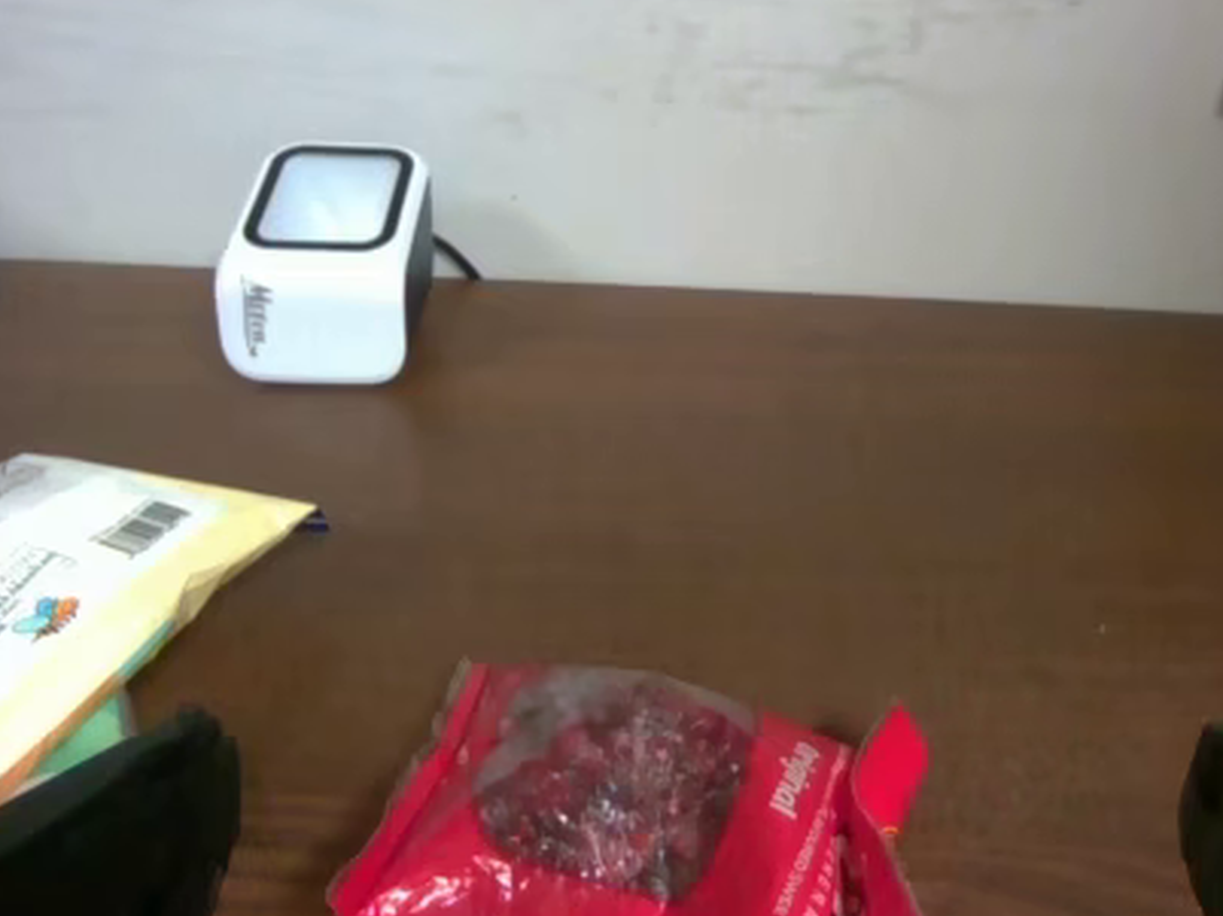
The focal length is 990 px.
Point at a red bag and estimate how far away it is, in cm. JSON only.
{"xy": [609, 823], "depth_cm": 24.5}
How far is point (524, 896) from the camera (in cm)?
22.8
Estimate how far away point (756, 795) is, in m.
0.251
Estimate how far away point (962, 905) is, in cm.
26.8
